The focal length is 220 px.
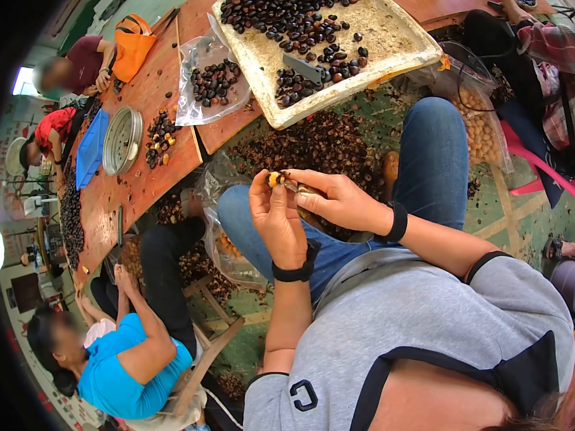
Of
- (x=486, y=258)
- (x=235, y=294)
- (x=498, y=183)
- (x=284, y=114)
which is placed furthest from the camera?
(x=235, y=294)

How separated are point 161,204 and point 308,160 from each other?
84.9 centimetres

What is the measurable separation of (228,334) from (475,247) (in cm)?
93.0

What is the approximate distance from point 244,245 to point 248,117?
0.302m

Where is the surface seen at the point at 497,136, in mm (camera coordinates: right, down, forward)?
(575, -232, 376)

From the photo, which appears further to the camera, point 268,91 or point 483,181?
point 483,181

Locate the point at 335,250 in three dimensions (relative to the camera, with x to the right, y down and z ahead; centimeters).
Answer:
(10.5, 7.8, 47.3)

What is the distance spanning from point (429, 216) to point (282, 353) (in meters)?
0.365

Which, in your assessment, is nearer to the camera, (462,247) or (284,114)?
(462,247)

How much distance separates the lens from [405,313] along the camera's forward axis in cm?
19.8

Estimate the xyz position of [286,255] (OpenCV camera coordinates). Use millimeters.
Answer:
(-2, 56, 309)

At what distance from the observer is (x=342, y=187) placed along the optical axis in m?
0.272

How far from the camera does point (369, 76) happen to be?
0.366 metres

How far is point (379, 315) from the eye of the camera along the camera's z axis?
8.58 inches

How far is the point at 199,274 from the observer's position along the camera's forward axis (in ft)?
3.323

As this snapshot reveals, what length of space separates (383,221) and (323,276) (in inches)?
8.71

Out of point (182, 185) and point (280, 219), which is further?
point (182, 185)

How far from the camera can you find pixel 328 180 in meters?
0.281

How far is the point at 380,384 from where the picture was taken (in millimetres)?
155

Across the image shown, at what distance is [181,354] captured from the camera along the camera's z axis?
577 mm

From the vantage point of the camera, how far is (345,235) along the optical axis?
783 millimetres

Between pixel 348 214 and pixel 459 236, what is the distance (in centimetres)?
18.7

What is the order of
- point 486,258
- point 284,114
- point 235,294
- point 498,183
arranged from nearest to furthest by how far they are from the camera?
1. point 486,258
2. point 284,114
3. point 498,183
4. point 235,294
